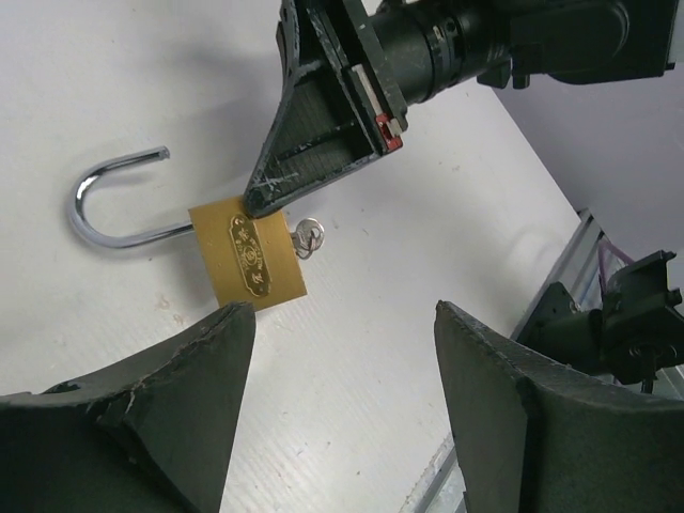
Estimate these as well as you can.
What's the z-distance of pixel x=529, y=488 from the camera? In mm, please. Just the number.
73
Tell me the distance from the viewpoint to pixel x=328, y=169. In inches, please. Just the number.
9.5
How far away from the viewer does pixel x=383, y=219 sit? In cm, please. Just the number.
37.4
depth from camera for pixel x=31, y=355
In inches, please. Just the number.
8.0
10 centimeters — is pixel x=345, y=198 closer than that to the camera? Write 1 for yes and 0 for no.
0
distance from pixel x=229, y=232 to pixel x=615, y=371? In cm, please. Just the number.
34.0
